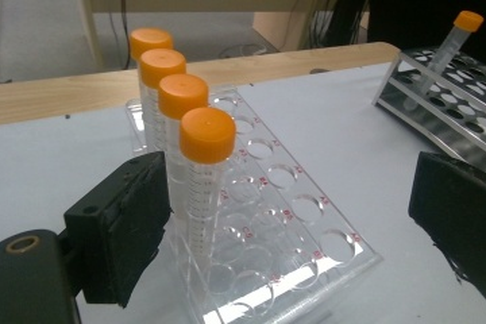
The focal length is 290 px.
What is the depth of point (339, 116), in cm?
34.6
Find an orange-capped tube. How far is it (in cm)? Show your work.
Position in the image: (149, 38)
Edges: (130, 47), (167, 33)
Size in the image = sqrt((167 - 130)^2 + (47 - 33)^2) = 40 px
Real size: about 2.0 cm
Distance = focal length * real size / size in the image = 290 * 2.0 / 40 = 14.5 cm
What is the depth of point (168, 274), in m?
0.185
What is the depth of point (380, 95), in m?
0.367
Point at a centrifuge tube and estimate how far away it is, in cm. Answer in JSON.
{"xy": [205, 124], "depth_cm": 10.6}
